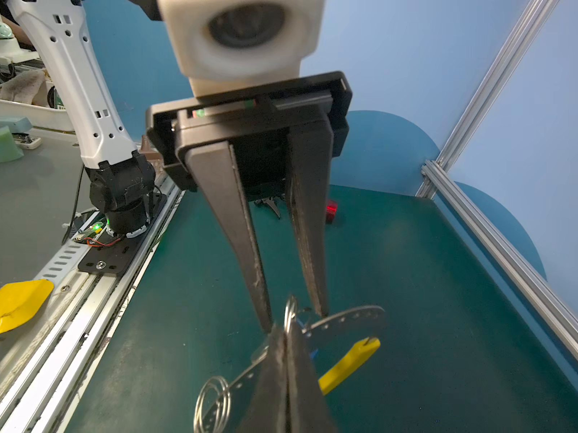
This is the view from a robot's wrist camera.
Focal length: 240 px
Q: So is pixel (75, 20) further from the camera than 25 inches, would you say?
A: no
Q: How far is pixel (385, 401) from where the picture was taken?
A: 13.9 inches
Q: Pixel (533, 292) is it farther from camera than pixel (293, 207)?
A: yes
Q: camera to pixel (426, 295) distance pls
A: 19.8 inches
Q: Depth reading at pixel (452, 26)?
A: 21.7 inches
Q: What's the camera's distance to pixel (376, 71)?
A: 23.7 inches
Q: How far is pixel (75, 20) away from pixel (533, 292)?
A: 32.0 inches
